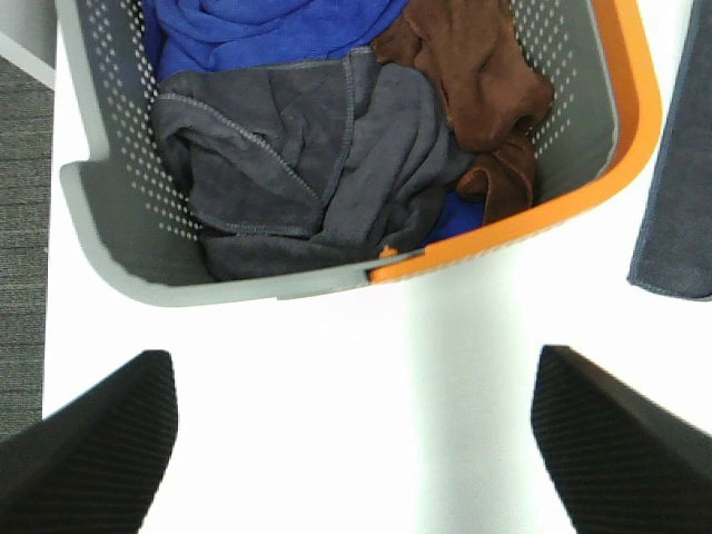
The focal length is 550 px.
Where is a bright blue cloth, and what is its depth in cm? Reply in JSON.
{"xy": [204, 36], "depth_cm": 39.9}
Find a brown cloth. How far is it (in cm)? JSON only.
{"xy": [461, 41], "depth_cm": 37.0}
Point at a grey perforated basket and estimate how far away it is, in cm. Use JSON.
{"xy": [135, 225], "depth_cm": 28.0}
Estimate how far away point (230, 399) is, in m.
0.419
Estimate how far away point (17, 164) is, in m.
1.228
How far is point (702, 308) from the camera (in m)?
0.406
